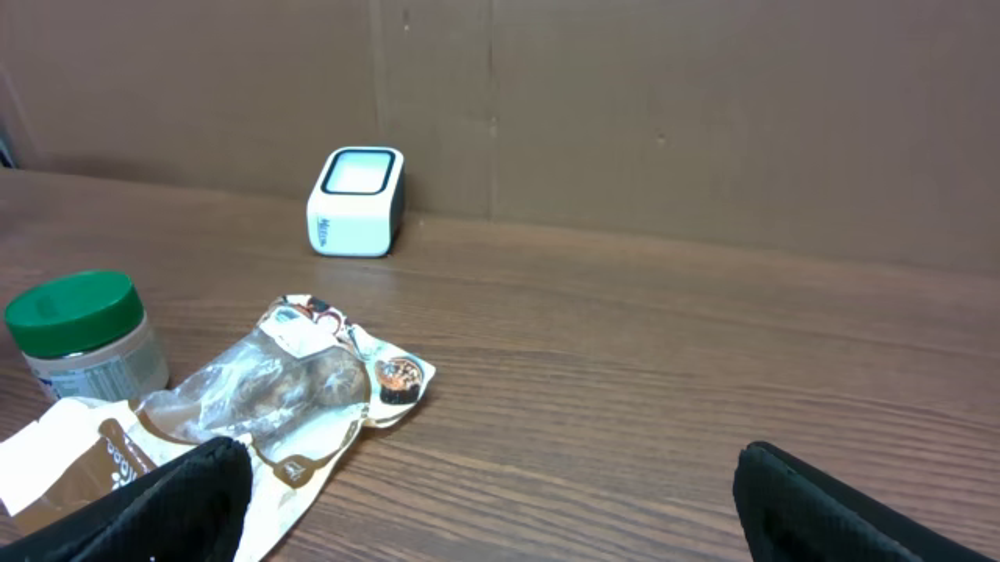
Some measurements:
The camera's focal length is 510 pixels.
Mirror this picture across its horizontal midline: is the packet at (310,381) now right or left of centre? Left.
Measuring each object's horizontal distance from the right edge of the image, which is farther, the round green lid at (71,314) or the packet at (310,381)? The round green lid.
